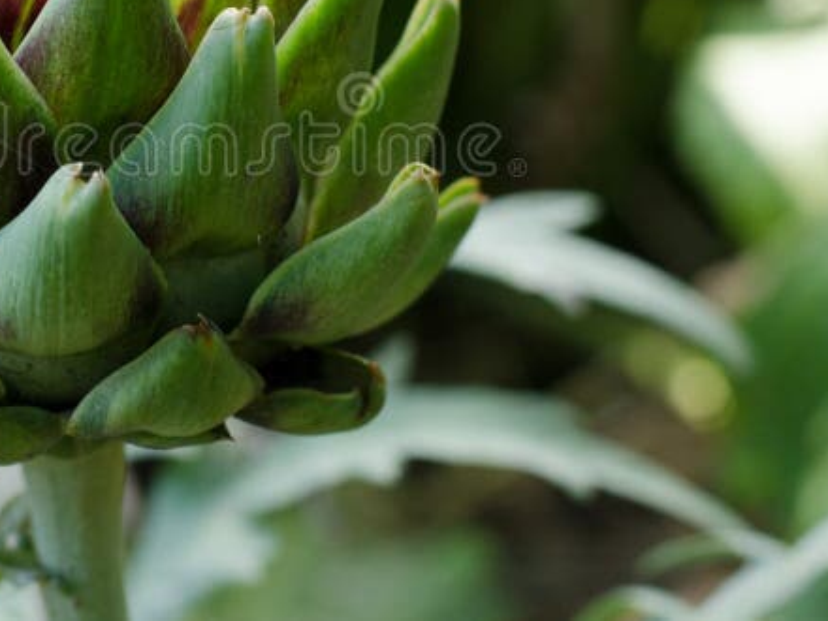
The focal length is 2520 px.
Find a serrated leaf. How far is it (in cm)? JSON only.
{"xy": [588, 271], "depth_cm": 40.1}
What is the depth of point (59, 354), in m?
0.293
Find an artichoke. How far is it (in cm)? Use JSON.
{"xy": [47, 128], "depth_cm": 29.4}
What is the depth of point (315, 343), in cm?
30.5
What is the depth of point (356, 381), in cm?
30.8
